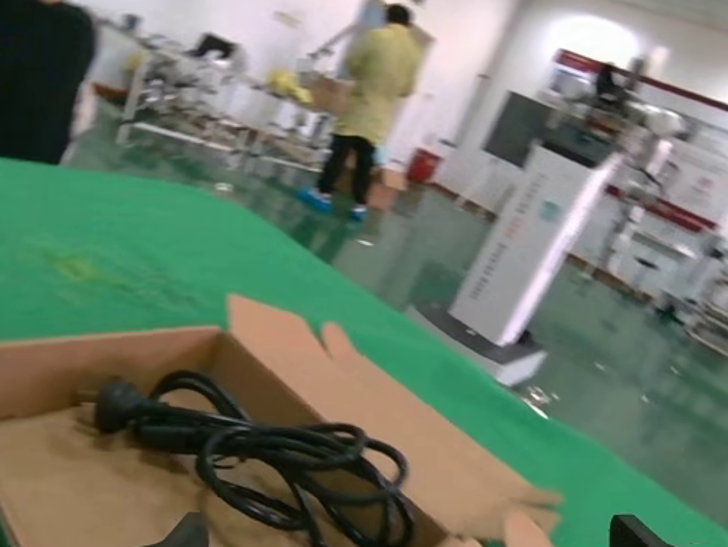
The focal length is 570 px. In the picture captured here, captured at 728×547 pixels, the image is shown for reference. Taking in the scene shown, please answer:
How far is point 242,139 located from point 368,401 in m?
4.656

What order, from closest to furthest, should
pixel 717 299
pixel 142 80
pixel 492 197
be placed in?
pixel 142 80 < pixel 717 299 < pixel 492 197

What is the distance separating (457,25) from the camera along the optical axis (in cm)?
661.2

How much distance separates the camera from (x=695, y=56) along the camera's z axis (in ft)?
19.174

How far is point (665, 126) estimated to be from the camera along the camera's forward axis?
2.342 metres

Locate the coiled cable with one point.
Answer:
(292, 464)

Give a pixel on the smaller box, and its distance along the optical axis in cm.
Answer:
(59, 479), 32.4 cm

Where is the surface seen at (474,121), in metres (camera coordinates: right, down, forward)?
(1.340, -1.831, 6.954)

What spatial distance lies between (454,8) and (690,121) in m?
2.815

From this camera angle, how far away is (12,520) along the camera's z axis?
0.798ft

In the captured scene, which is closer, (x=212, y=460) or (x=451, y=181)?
(x=212, y=460)

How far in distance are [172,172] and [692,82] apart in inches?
204.53

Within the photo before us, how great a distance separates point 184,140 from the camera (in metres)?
4.791

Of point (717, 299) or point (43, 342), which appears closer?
point (43, 342)

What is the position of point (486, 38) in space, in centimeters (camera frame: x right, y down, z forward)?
(146.0, -279.7, 686.3)

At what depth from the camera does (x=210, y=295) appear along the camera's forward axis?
63.4 cm

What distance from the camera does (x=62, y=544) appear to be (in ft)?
0.942

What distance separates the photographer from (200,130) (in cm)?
483.4

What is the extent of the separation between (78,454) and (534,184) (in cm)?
225.5
